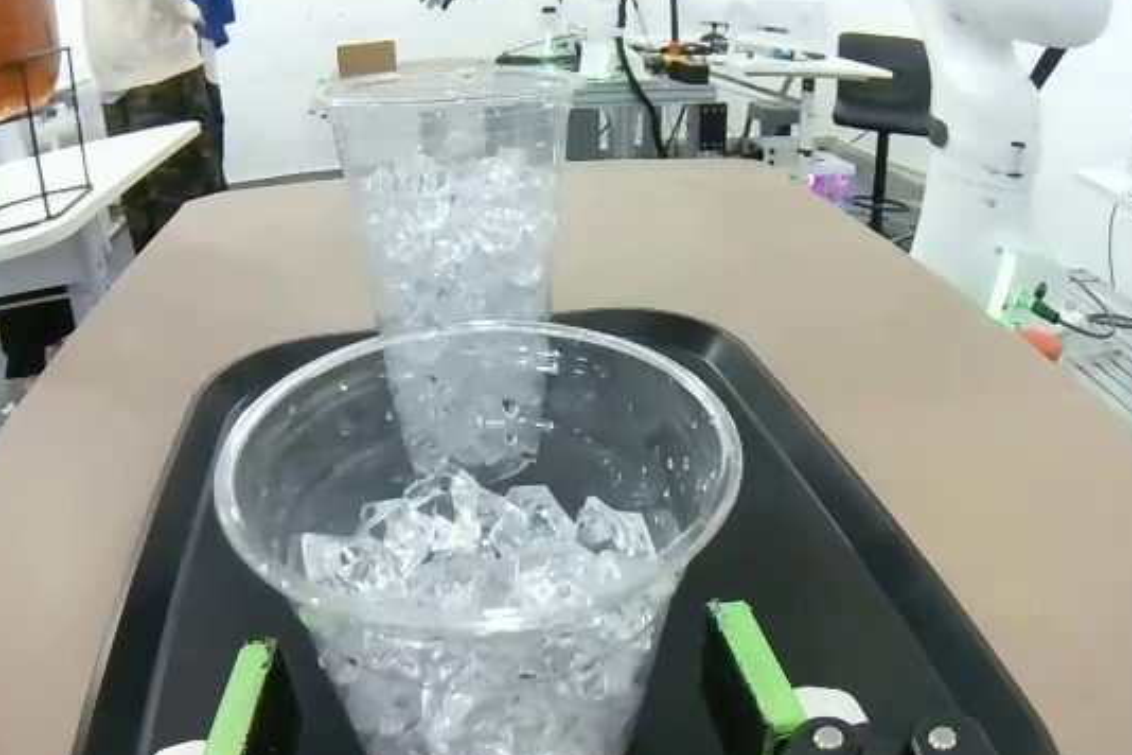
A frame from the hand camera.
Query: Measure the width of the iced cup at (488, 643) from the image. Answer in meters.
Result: 0.085
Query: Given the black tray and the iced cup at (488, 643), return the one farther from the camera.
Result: black tray
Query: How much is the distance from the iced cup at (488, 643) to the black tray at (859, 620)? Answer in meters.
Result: 0.175
